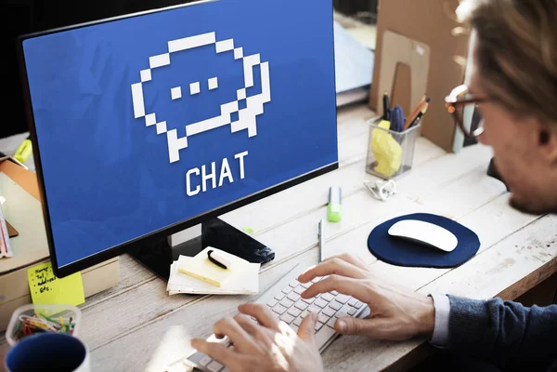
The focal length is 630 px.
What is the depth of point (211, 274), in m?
1.11
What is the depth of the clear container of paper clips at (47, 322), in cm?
88.7
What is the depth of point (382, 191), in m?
1.42
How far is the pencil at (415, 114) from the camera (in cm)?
146.2
